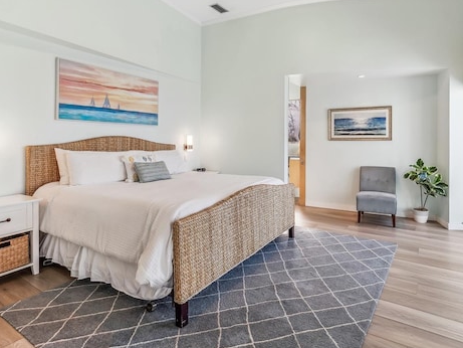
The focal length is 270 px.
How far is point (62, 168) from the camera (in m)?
2.89
